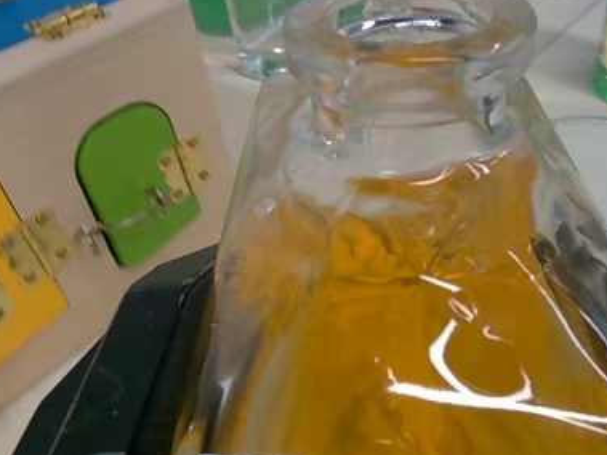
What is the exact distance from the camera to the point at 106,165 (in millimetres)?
259

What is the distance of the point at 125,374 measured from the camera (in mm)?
66

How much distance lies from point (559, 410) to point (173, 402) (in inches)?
1.53

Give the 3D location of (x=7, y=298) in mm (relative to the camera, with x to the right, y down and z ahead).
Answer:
(-112, 27, 248)

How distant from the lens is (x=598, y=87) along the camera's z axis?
1.295ft

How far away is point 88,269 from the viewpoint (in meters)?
0.273

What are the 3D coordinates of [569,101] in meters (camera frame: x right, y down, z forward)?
(0.174, -0.082, 0.398)

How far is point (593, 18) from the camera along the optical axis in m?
0.475

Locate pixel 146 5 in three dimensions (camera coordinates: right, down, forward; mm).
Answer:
(-65, -92, 261)

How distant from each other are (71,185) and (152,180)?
3.6 centimetres

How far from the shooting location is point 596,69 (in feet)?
1.302

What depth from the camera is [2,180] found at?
0.767 feet

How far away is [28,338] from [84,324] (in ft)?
0.084

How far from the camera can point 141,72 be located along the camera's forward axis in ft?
0.852

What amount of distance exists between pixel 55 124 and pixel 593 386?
0.224 metres

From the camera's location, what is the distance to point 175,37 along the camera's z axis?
265 millimetres
